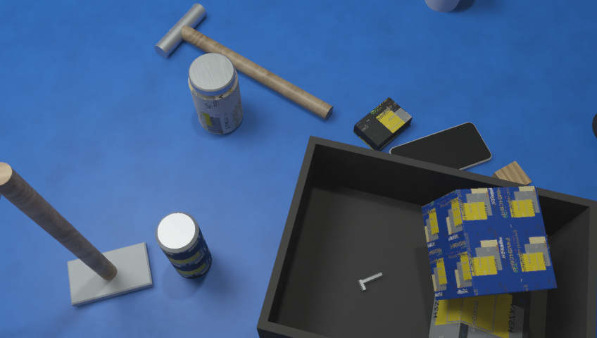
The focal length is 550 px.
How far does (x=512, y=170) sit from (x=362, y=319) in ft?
1.023

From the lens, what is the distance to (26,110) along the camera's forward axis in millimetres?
892

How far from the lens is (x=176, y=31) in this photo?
93.2 cm

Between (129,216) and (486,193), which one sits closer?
(486,193)

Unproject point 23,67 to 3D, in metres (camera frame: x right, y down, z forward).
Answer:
(-0.461, -0.171, 0.928)

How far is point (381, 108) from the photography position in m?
0.875

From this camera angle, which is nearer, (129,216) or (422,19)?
(129,216)

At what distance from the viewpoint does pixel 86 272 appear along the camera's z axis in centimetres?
76.5

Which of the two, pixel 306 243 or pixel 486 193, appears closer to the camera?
pixel 486 193

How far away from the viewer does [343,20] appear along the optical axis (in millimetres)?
981

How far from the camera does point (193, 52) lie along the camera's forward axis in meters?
0.946

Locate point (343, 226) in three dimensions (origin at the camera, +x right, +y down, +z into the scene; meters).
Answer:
(0.067, 0.084, 0.812)

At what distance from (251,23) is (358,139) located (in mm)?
291

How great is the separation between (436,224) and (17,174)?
1.500ft

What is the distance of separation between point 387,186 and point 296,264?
17.2 centimetres

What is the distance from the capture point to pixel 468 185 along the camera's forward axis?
736 mm

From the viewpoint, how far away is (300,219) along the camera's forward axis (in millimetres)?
783
